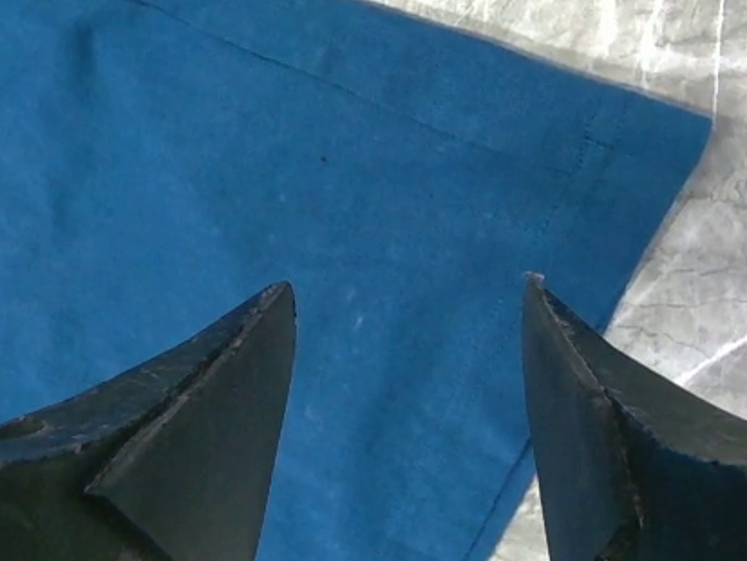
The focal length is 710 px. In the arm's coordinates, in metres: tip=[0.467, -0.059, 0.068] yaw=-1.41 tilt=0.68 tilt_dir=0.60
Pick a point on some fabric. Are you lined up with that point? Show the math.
Fabric: pixel (104, 136)
Spot straight below the gripper: (473, 233)
Offset right in the image ≈ -0.121 m
Offset up in the image ≈ 0.022 m
Image right, in the arm's axes = (cos(yaw), sin(yaw)) = (cos(-1.41), sin(-1.41)) = (0.160, -0.987)
Image up, in the arm's axes = (-sin(yaw), cos(yaw)) = (0.987, 0.160)
Move = offset right × image right + offset up × image up = -0.121 × (0.160, -0.987) + 0.022 × (0.987, 0.160) = (0.002, 0.123) m
Target = tip + move = (0.467, -0.059) + (0.002, 0.123) = (0.469, 0.064) m
Distance to move = √(0.002² + 0.123²) = 0.123 m
Lined up (within 0.02 m)? 0.123 ≥ 0.02, so no
